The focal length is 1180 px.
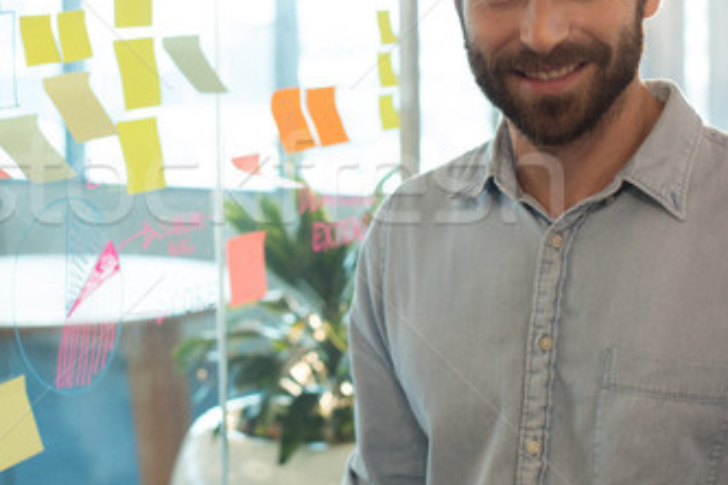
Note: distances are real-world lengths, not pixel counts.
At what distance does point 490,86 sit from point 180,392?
2.17 feet

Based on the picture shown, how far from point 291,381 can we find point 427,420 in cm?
64

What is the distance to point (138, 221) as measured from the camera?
1.30 meters

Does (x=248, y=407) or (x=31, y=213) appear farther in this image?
(x=248, y=407)

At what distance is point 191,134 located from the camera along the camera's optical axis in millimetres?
1361

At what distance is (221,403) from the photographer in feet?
4.94

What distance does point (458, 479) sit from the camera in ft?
3.13

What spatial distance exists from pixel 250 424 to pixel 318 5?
56 cm

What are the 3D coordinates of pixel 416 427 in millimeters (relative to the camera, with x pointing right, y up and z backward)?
(44, -156, -1014)

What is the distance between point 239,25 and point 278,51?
87mm

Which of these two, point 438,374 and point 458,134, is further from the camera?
point 458,134

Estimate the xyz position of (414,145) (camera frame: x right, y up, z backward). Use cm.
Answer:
(8, 15, -179)

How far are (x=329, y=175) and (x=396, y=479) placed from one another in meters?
0.69

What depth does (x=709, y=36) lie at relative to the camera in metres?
1.79

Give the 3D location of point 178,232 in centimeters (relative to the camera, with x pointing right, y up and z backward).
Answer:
(-22, 1, -136)

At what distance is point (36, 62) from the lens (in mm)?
1152

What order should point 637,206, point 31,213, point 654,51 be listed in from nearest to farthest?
1. point 637,206
2. point 31,213
3. point 654,51

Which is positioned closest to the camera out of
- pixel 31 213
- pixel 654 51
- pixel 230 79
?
pixel 31 213

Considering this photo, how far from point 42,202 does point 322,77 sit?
0.52 m

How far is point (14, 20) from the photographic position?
112 cm

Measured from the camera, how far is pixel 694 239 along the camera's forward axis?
0.88 m

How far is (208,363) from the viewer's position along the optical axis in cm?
147

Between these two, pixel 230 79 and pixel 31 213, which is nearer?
pixel 31 213
